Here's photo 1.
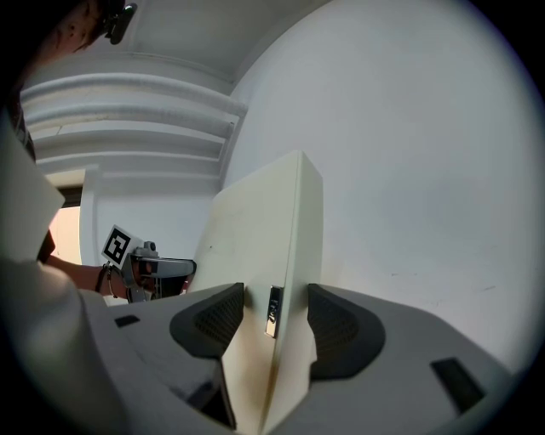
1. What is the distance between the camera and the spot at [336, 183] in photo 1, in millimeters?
352 millimetres
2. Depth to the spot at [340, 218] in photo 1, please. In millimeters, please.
352 millimetres
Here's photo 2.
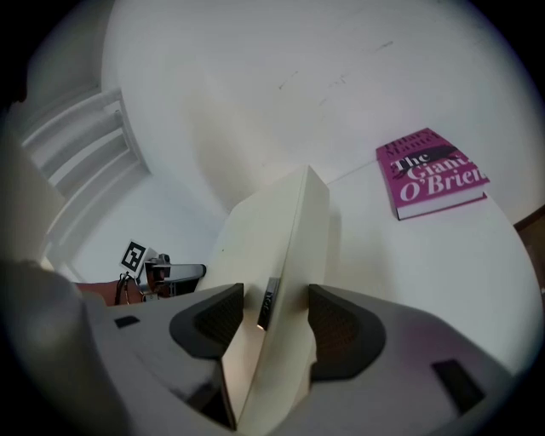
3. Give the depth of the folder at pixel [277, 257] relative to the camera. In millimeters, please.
101 millimetres
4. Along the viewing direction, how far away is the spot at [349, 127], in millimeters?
271 millimetres
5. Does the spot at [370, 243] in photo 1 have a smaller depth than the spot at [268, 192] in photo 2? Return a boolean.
False
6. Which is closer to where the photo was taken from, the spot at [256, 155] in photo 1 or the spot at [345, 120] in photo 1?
The spot at [345, 120] in photo 1
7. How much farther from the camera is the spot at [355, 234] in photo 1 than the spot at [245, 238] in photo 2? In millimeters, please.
180 millimetres
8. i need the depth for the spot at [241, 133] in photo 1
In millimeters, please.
737 millimetres
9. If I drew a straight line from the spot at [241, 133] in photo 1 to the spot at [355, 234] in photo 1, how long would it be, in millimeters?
847 millimetres
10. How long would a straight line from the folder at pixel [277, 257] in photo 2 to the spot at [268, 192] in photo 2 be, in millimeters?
81 millimetres
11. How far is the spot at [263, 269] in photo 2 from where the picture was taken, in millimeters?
104 millimetres
